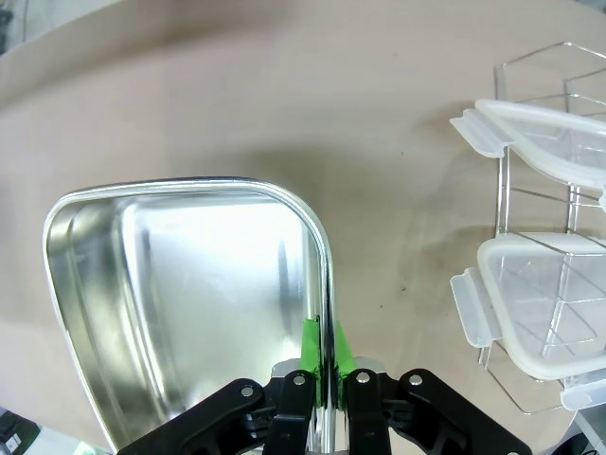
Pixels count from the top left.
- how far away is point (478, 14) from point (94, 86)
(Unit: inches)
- about 14.9 inches
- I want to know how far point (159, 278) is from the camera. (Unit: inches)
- about 11.2 inches
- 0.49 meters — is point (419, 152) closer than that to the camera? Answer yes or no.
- yes
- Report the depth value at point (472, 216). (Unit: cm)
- about 28.3 centimeters
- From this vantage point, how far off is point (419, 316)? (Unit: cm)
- about 30.9 centimeters
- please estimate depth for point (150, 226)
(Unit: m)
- about 0.271 meters
